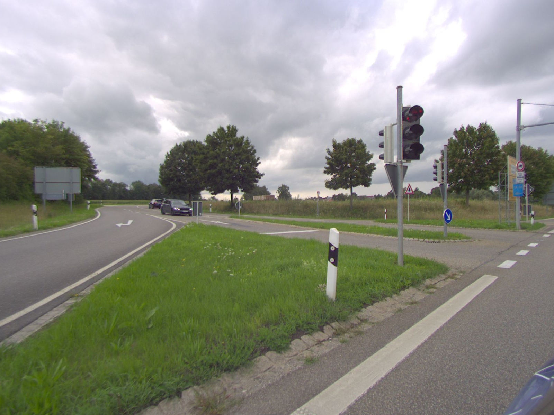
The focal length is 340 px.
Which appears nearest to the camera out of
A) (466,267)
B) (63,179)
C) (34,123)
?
(466,267)

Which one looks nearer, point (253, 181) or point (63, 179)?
point (63, 179)

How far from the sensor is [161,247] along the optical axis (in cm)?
843

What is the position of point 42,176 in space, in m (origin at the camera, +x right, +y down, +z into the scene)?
(-20.28, -2.61, 29.28)

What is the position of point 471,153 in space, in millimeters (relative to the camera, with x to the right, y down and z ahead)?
(23858, -6433, 42794)

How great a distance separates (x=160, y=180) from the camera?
57930 mm

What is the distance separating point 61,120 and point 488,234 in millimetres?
54260

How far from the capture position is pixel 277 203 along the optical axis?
4226cm

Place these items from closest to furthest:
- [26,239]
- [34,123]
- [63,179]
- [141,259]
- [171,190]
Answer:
[141,259]
[26,239]
[63,179]
[34,123]
[171,190]

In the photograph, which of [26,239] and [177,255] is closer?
[177,255]

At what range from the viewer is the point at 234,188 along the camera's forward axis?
43.6 metres

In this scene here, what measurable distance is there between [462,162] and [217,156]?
29.7 metres

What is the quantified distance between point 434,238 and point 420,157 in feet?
23.7

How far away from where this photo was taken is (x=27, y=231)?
45.0 ft

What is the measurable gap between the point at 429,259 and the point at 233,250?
5057 millimetres

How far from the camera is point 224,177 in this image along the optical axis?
41908 mm

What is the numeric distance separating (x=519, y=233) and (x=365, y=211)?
21708 mm

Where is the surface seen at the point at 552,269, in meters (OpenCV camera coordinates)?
(6.19, 1.35, 7.90)

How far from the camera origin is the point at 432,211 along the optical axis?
132 feet

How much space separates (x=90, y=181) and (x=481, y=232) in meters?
57.1

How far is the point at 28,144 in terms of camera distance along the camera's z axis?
35.4 metres

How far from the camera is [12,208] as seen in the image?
2555 cm

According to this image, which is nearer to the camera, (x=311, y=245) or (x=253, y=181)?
(x=311, y=245)
